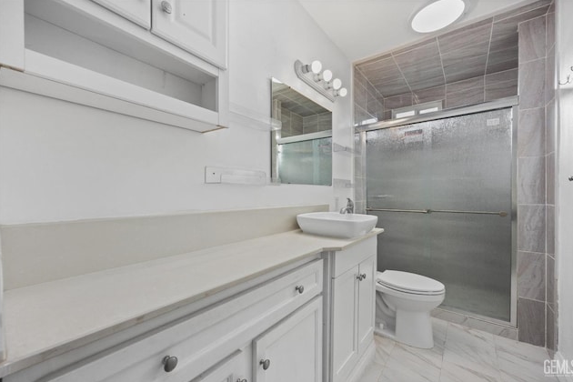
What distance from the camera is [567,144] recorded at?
4.50 ft

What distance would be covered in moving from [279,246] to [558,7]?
235 cm

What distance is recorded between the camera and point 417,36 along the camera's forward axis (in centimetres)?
205

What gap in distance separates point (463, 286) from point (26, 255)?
284 cm

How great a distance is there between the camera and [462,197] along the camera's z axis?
218 centimetres

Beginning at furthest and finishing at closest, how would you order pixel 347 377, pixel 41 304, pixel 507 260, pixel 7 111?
pixel 507 260 → pixel 347 377 → pixel 7 111 → pixel 41 304

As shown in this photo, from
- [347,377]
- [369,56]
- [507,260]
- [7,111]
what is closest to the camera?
[7,111]

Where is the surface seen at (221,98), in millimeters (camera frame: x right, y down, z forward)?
(-255, -362, 956)

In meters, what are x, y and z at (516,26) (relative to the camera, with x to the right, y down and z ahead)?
(1.80, -1.29, 1.90)

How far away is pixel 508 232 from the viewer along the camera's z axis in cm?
196

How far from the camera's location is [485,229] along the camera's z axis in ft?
6.82

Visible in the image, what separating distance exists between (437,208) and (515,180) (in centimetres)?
60

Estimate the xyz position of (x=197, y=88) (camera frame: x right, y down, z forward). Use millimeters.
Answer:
(-372, -429, 1024)

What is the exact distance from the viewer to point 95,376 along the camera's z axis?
1.44 feet

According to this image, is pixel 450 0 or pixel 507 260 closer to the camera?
pixel 450 0

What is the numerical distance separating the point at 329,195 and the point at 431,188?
109 cm

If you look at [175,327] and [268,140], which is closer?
[175,327]

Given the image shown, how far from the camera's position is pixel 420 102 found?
307cm

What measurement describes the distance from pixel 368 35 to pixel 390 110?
1.44 metres

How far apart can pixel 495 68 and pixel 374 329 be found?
288 centimetres

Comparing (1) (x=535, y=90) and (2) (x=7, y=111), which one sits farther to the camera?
(1) (x=535, y=90)

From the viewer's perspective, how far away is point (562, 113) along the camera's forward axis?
1448 millimetres

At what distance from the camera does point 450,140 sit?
225cm
